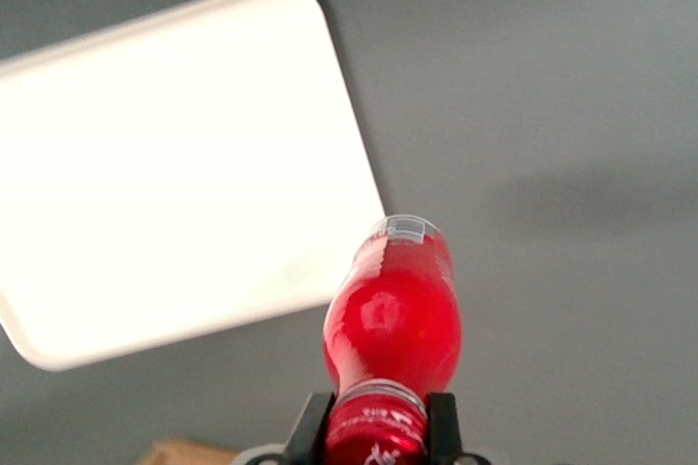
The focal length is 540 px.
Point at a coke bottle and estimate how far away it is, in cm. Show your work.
Location: (393, 315)
Edge pixels: (327, 366), (454, 368)
Apparent size = sqrt((454 - 327)^2 + (368 - 366)^2) = 127 px
Real size ≈ 4.4 cm
Distance from the camera = focal length * real size / apparent size = 540 * 4.4 / 127 = 18.7 cm
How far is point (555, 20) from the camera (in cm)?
42.3
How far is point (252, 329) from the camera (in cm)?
51.1
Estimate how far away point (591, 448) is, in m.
0.56
